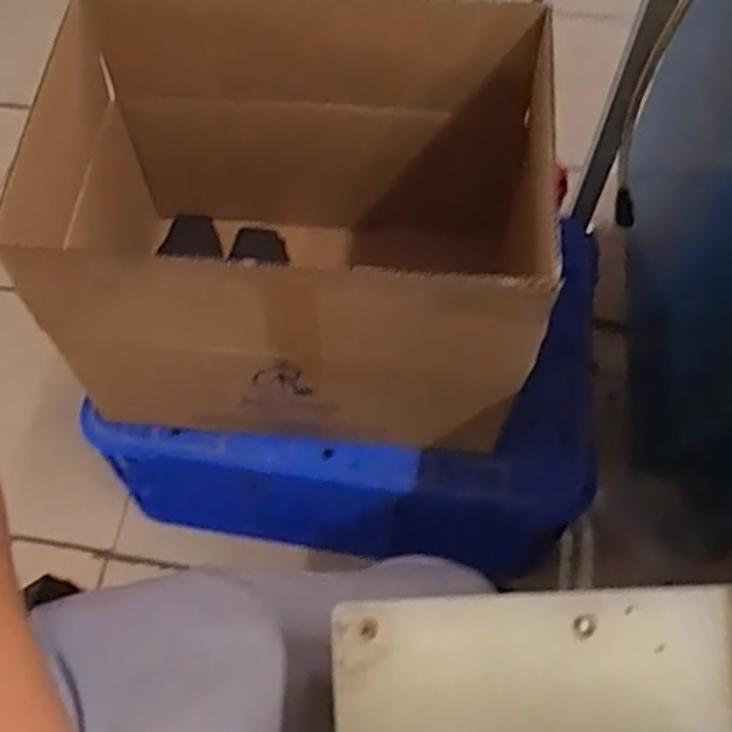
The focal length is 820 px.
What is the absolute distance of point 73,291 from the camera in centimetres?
66.3

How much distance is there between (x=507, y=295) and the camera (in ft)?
2.017

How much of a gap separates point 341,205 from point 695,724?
0.701 metres

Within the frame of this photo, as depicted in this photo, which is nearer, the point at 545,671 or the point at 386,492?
the point at 545,671

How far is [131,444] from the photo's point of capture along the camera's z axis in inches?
36.82

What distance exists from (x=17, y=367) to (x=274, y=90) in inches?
33.17

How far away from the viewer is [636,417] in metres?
1.200

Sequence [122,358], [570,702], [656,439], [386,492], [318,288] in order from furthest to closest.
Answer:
[656,439]
[386,492]
[122,358]
[318,288]
[570,702]

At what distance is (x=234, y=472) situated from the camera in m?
0.935

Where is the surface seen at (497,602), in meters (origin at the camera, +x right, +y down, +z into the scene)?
(0.075, 0.135, 0.493)

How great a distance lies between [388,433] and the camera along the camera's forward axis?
35.02 inches

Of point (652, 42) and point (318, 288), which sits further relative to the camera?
point (652, 42)

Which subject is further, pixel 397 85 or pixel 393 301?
pixel 397 85

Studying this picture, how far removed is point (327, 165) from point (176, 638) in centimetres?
59.0

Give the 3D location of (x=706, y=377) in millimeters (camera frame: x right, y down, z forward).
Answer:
(449, 13, 1127)

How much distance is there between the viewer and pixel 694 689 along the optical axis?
0.474m

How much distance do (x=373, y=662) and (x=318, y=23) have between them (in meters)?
0.551

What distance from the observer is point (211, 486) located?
96.3 cm

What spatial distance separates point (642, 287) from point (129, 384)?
785mm

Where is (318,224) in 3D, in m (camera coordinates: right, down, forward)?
(-0.061, -0.181, 1.039)

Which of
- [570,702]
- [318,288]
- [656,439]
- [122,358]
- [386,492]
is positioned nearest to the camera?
[570,702]

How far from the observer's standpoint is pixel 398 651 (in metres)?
0.484

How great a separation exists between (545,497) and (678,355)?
0.381 m
